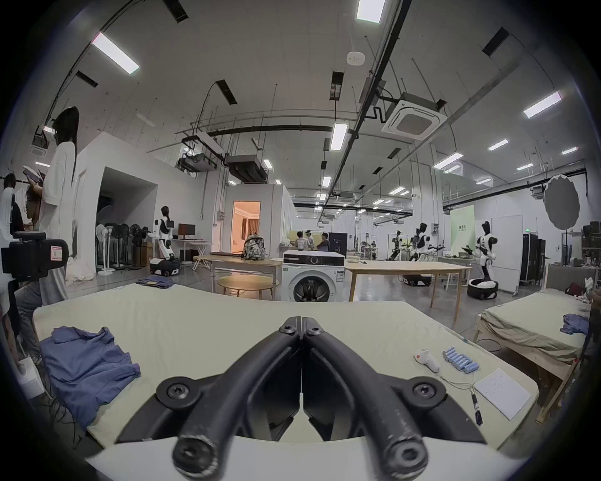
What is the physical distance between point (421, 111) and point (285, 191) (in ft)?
19.724

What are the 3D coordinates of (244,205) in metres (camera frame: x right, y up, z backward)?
(-2.325, 1.474, -7.149)

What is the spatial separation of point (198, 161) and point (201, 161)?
9.0 centimetres

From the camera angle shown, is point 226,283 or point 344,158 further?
point 344,158

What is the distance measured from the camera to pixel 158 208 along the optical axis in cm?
419.4

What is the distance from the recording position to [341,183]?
9104 millimetres

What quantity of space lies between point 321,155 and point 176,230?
712.8 centimetres

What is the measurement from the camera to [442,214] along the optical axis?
17.968ft

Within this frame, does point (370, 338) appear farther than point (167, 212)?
No

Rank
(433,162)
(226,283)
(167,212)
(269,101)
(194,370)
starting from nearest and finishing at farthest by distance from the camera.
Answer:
1. (194,370)
2. (226,283)
3. (167,212)
4. (269,101)
5. (433,162)

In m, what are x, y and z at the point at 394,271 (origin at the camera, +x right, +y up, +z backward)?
(0.959, -0.318, -1.636)

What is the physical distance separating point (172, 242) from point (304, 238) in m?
4.552

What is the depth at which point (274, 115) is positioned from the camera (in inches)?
198.49

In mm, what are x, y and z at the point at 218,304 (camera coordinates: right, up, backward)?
(-503, -393, -974)

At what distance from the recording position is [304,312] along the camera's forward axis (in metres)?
0.980

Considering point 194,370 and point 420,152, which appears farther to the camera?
point 420,152

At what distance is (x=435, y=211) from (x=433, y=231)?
0.822 m

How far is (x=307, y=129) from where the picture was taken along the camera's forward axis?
3951mm

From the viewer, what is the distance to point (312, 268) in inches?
65.35

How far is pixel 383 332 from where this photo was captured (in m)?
0.721

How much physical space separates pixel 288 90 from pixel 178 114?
167.24 inches

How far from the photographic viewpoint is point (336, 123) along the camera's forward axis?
324.8 cm

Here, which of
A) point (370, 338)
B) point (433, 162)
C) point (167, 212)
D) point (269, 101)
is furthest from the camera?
point (433, 162)
